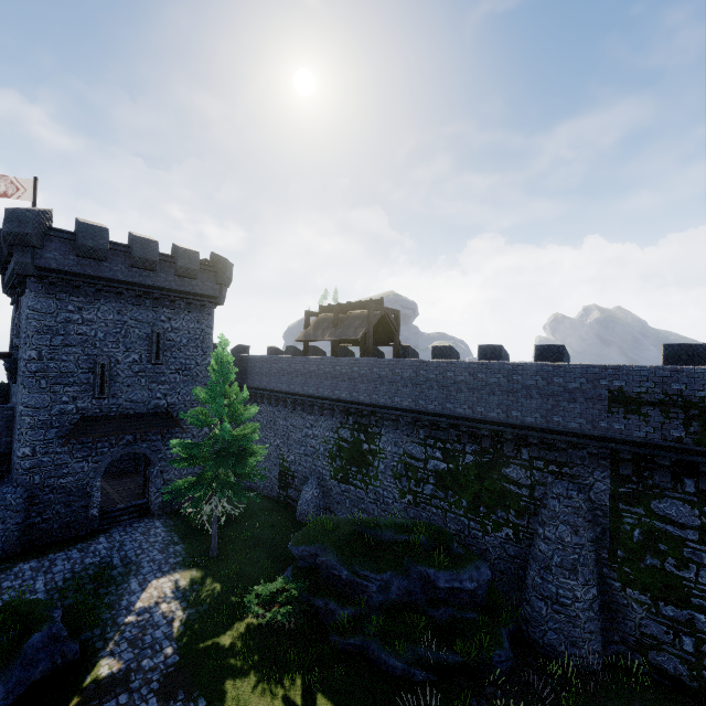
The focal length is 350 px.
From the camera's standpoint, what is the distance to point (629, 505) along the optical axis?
12.4m

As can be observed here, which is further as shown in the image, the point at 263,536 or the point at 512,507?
the point at 263,536

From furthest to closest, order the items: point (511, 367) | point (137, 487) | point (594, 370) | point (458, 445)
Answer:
point (137, 487) > point (458, 445) > point (511, 367) > point (594, 370)

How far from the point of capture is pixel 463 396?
1619 cm

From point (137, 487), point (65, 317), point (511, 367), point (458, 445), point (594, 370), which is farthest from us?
point (137, 487)

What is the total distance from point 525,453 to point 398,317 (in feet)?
38.3

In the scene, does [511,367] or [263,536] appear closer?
[511,367]

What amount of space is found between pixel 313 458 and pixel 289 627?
36.6 feet

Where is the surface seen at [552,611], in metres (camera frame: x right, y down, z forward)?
(6.98, 9.07, 12.38)

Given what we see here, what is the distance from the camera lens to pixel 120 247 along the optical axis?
20.5 m

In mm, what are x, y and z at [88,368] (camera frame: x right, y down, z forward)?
(-14887, 901, 19891)

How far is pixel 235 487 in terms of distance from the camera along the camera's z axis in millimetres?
16219

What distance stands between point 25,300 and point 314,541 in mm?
19048

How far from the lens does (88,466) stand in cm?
1994

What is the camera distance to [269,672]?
1118cm

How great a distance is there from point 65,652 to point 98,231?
61.4ft

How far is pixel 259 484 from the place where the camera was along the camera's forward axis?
2786 cm

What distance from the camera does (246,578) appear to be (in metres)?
15.7

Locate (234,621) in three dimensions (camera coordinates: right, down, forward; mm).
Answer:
(-4396, 9958, 13086)

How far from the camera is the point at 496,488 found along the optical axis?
15.5 meters

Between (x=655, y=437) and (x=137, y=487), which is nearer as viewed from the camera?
(x=655, y=437)

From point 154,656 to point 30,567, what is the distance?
9356 millimetres

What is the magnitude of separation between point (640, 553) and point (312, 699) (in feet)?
38.3
